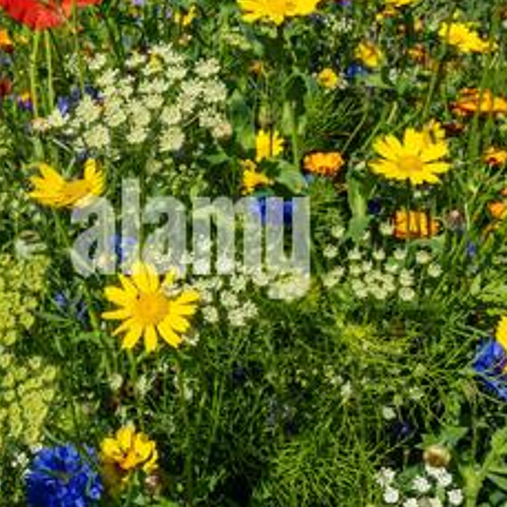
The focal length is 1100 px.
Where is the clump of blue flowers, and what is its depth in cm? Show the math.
Location: (63, 481)
Edges: (25, 485), (100, 479)
Apparent size = sqrt((100 - 25)^2 + (485 - 479)^2) = 75 px
Real size ≈ 3.8 cm
Depth = focal length * real size / apparent size = 1100 * 3.8 / 75 = 55.7 cm
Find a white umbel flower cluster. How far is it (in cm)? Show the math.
Location: (147, 105)
Edges: (43, 125), (226, 89)
Apparent size = sqrt((226 - 43)^2 + (125 - 89)^2) = 187 px
Real size ≈ 10.6 cm
Depth = focal length * real size / apparent size = 1100 * 10.6 / 187 = 62.4 cm
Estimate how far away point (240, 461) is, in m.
0.65
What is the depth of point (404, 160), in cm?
68.1
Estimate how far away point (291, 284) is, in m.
0.60
